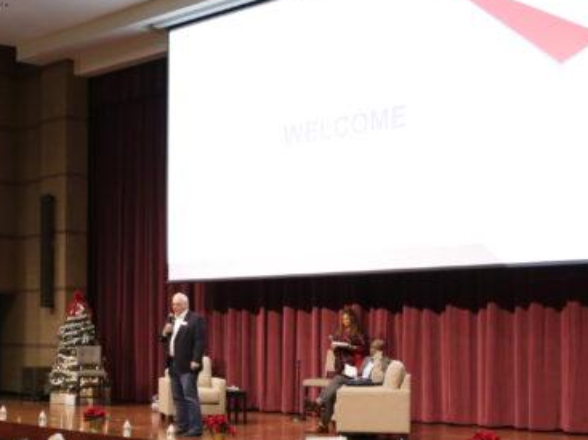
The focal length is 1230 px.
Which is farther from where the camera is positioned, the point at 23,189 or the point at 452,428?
the point at 23,189

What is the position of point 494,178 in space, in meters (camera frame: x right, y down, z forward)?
(1.77, -0.35, 11.61)

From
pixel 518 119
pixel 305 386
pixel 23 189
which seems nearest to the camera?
pixel 518 119

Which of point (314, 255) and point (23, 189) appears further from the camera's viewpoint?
point (23, 189)

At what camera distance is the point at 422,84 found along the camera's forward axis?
12225 millimetres

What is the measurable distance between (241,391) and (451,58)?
13.3ft

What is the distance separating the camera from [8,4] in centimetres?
1493

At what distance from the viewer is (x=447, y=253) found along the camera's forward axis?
11920mm

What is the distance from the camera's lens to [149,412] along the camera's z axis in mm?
14254

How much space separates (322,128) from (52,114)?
543cm

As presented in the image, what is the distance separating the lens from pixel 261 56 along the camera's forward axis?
45.2 ft

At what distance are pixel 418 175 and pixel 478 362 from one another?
78.2 inches

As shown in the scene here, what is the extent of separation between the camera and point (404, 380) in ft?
36.2

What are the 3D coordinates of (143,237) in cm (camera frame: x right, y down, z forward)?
(-197, 22, 1621)

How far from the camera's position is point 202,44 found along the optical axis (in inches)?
574

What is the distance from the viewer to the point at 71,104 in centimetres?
1683

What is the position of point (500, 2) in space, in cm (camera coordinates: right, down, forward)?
(181, -193, 1176)

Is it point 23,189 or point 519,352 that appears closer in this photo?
point 519,352

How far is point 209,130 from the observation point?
14.3m

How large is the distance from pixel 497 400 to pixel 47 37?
791 centimetres

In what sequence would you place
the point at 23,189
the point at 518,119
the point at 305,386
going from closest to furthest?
the point at 518,119 → the point at 305,386 → the point at 23,189

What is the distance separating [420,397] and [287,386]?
1884 mm

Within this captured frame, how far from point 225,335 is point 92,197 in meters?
3.28
